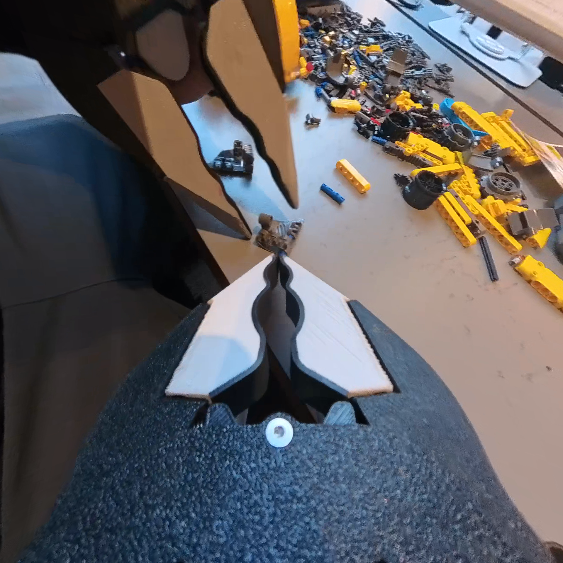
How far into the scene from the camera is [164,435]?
0.06 metres

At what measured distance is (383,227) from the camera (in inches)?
8.13

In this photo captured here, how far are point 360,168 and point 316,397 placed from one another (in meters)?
0.23

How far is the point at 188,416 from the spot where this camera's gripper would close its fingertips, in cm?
10.8

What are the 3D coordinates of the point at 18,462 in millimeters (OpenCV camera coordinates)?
(-167, 115, 150)

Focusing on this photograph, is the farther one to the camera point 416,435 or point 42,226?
point 42,226

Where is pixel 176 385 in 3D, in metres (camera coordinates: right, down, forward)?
(-0.029, 0.029, 0.065)

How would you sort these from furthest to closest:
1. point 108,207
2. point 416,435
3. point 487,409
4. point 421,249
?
1. point 108,207
2. point 421,249
3. point 487,409
4. point 416,435

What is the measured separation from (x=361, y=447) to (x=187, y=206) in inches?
6.83

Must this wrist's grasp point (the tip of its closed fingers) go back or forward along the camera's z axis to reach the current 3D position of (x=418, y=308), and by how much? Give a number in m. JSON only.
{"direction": "forward", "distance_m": 0.025}

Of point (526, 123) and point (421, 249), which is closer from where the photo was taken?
point (421, 249)

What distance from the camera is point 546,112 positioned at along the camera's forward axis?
1.353 ft

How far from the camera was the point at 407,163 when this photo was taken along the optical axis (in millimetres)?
255

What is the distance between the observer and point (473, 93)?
0.38 m

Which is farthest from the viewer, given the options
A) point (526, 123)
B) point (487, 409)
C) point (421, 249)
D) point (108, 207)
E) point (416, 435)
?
point (526, 123)

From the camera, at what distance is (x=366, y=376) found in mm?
68

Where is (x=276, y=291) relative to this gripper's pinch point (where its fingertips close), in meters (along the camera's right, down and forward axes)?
(-0.003, 0.021, 0.006)

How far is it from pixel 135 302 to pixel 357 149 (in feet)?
0.89

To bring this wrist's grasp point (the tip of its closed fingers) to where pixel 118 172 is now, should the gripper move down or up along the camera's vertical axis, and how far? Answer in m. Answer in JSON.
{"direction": "up", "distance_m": 0.109}

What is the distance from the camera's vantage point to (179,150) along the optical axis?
0.394 ft

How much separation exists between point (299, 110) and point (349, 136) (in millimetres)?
61

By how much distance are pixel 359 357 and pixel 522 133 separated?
47.6 centimetres

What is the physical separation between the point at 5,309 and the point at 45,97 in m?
1.50

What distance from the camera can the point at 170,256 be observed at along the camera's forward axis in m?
0.30

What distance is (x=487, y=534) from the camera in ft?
0.13

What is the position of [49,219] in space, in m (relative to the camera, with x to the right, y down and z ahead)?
(-0.218, -0.058, 0.222)

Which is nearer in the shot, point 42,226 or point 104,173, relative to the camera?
point 42,226
